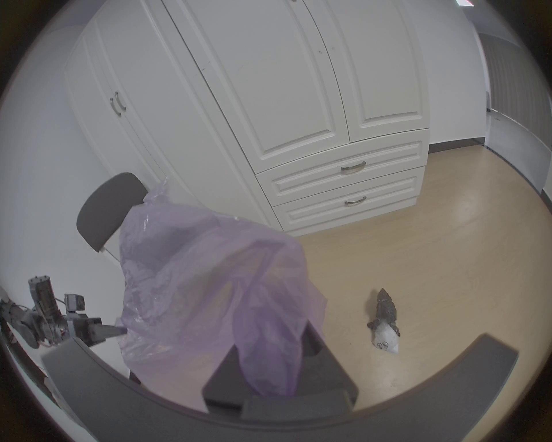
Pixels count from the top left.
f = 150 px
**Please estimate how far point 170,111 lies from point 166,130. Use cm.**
8.2cm or so.

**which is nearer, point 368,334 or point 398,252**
point 368,334

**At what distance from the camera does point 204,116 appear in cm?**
43.6cm from the camera.

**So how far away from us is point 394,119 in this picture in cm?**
Approximately 40.3cm.

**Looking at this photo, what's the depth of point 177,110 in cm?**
Estimated at 40.9cm.

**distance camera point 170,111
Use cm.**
Maybe 40.6cm.

